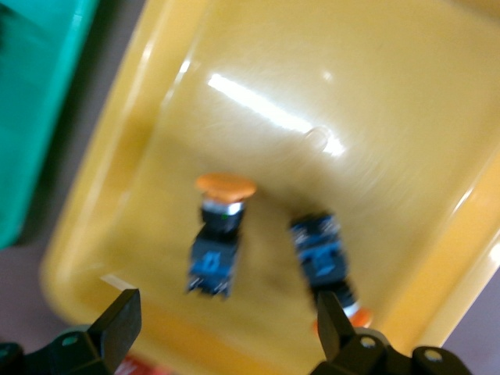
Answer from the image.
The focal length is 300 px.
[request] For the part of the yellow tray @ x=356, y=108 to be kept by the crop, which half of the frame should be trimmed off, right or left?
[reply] left
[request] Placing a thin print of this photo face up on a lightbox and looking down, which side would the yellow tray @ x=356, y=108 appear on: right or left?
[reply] right
